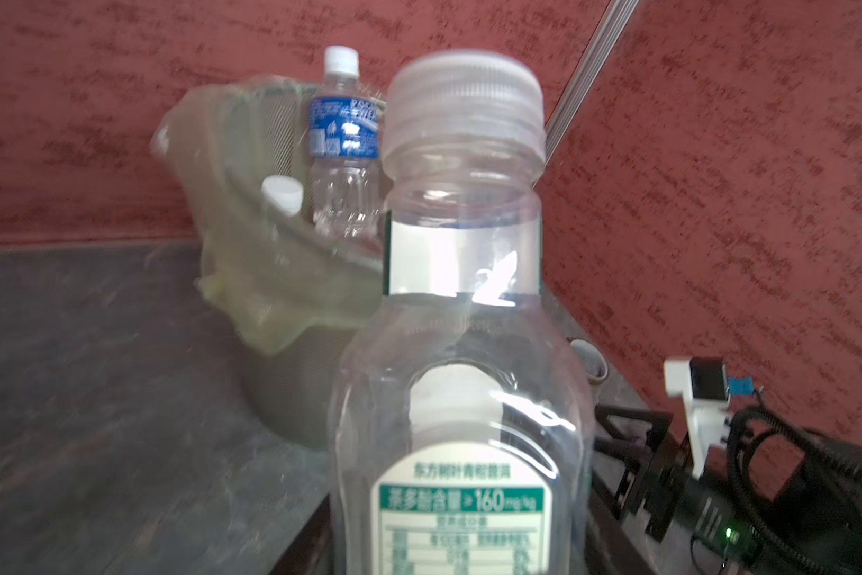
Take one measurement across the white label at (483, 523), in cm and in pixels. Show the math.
Real span ≈ 3.1 cm
Edge pixels: (372, 523), (550, 523)
Span in pixels = 550 − 372 = 178 px
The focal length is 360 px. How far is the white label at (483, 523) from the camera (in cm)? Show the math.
Distance = focal length × real span ÷ span in pixels = 360 × 3.1 ÷ 178 = 6.3 cm
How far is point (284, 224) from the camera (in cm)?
20.3
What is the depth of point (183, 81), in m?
0.409
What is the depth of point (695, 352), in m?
0.664
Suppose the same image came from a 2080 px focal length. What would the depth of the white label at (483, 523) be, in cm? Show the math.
Distance = focal length × real span ÷ span in pixels = 2080 × 3.1 ÷ 178 = 36.2 cm
